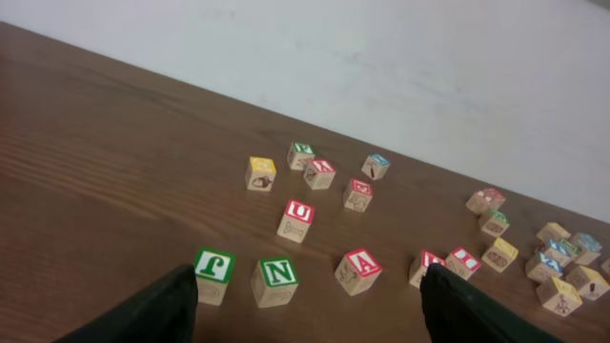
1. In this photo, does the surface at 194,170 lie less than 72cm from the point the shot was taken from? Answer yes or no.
yes
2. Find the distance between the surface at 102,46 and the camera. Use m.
It's about 0.571m away.
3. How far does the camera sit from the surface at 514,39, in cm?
53.3cm or so.
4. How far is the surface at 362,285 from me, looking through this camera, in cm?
Approximately 30.4cm.
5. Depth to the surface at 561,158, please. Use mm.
The camera is 639mm from the surface at 561,158.
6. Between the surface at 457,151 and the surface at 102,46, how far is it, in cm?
They're about 72.4cm apart.
